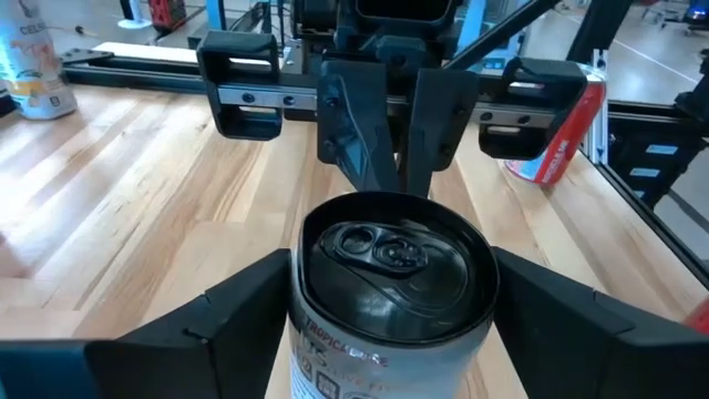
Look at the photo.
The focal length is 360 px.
* **hand lateral shift for the red can at (540, 171) (m):** right by 0.190
* **EE-frame delta to the white can at (358, 360) (m):** left by 0.010, then down by 0.007, then back by 0.032
* **the red can at (540, 171) distance along gripper axis (m):** 0.285
